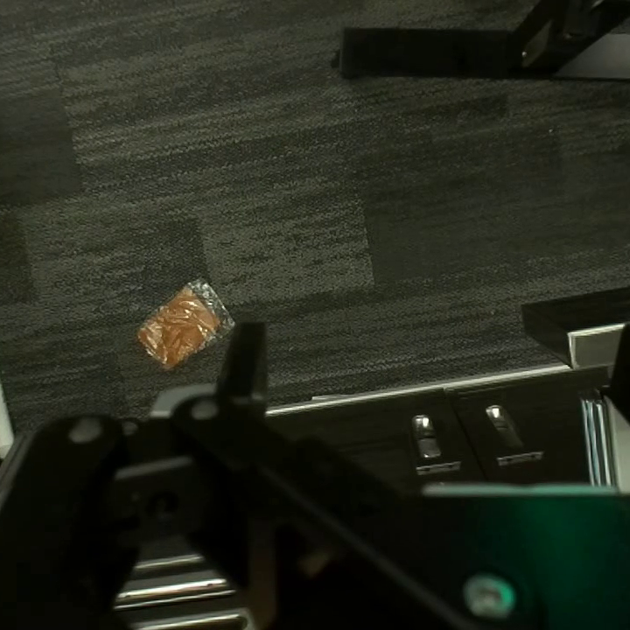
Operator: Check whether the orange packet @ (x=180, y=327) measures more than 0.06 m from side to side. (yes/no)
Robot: Yes.
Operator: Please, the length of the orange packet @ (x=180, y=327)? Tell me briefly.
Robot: In the real world, the longest dimension of the orange packet @ (x=180, y=327) is about 0.18 m.
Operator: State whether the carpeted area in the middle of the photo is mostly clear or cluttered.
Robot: Mostly clear
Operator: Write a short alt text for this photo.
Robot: A view past a black robotic gripper of a small shiny packet on a dark patterned carpet.
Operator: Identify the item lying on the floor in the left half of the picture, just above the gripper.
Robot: It is a small, shiny, crinkled packet with orange contents and a clear end.
